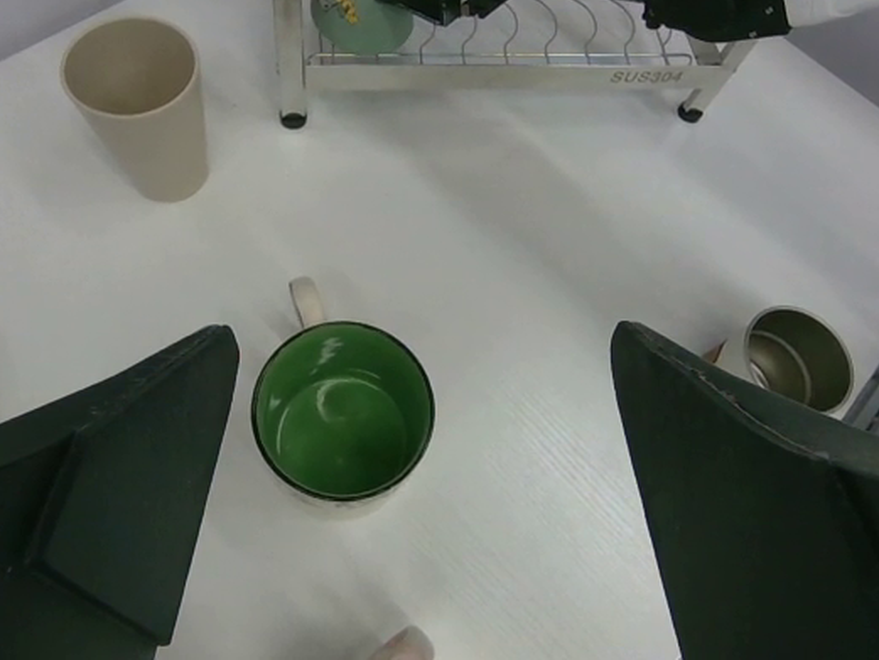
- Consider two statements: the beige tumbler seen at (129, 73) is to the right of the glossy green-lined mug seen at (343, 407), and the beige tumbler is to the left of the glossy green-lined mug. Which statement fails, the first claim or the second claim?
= the first claim
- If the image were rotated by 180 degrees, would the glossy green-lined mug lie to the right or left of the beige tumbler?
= left
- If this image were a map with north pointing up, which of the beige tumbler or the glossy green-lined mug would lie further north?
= the beige tumbler
